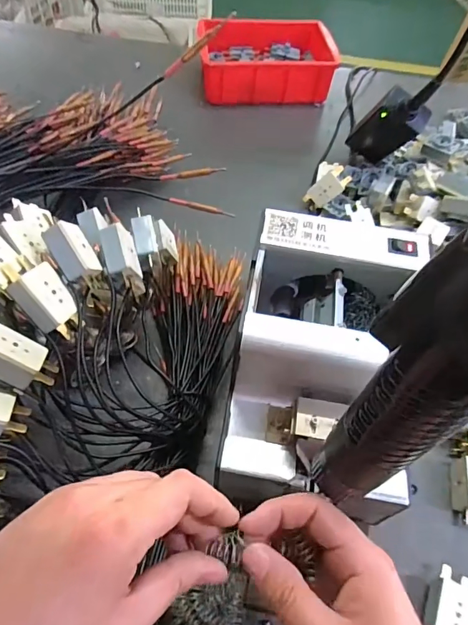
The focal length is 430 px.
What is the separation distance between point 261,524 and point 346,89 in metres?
0.657

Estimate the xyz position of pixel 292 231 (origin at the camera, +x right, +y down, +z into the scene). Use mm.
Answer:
(43, -58, 311)

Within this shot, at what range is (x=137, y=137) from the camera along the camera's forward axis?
1.655 feet

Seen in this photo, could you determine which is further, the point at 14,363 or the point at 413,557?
the point at 413,557

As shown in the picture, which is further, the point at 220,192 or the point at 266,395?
the point at 220,192

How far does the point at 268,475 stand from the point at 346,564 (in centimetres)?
7.3

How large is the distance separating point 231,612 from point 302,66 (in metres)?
0.651

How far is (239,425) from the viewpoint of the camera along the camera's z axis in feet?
0.971

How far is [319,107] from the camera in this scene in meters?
0.656

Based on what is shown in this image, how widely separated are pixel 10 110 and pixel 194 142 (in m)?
0.263

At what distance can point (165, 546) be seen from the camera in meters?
0.230

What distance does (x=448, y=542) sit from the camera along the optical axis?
33.5cm

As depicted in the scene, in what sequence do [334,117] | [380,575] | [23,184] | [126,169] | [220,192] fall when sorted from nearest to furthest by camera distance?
[380,575] < [23,184] < [126,169] < [334,117] < [220,192]

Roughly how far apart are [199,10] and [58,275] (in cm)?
206.2

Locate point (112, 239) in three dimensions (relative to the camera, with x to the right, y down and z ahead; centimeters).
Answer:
(-8.9, -5.3, 31.3)

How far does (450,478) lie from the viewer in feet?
1.181

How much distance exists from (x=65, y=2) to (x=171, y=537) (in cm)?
239.5

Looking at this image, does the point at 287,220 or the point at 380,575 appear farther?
the point at 287,220

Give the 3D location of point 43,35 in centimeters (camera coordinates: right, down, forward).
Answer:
(-31.6, -45.9, 71.6)

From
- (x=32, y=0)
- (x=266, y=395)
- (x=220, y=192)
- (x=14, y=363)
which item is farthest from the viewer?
(x=32, y=0)

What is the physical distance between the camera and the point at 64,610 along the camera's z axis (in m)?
0.170

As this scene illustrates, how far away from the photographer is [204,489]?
0.211m

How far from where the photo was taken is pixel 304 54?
693 mm
